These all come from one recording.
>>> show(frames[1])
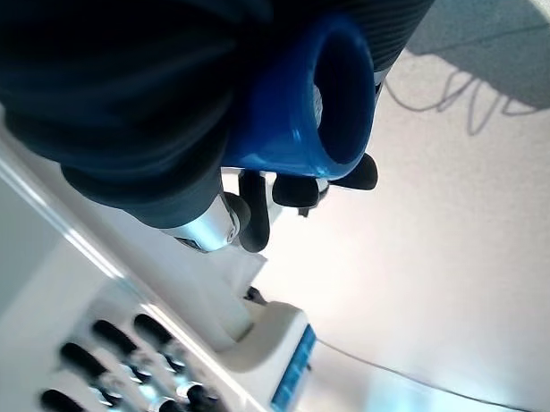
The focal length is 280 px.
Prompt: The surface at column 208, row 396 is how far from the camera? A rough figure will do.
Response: 197 millimetres

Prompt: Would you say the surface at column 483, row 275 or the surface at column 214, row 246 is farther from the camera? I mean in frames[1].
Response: The surface at column 483, row 275

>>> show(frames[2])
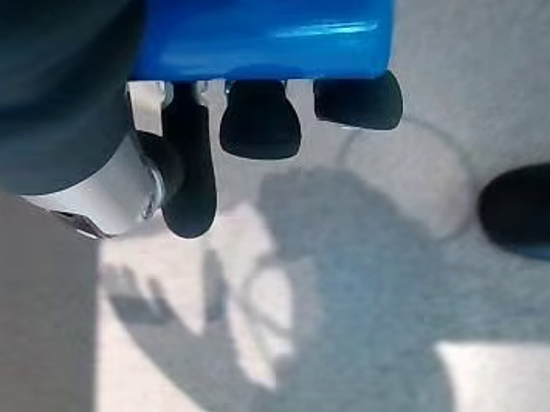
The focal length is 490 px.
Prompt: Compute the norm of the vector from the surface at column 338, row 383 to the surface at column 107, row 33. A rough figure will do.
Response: 415 millimetres

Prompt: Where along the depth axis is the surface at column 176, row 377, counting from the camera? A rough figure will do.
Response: 444 millimetres

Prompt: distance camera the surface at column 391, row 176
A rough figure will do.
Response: 420 millimetres

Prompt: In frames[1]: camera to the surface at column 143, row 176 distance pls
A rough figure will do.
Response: 55 millimetres

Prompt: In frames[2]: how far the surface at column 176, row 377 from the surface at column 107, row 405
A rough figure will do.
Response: 74 millimetres

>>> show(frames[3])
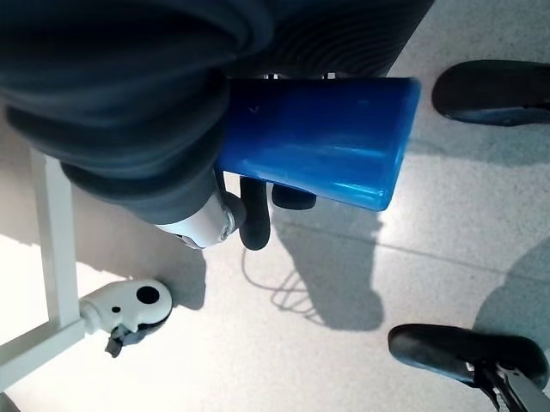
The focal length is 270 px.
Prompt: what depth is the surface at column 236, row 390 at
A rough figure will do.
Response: 575 millimetres

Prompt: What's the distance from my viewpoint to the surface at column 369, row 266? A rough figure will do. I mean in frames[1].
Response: 803 millimetres

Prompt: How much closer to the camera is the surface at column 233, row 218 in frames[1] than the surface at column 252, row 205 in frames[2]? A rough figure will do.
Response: 321 millimetres

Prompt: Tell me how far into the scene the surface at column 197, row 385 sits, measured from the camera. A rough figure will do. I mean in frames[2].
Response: 443 millimetres

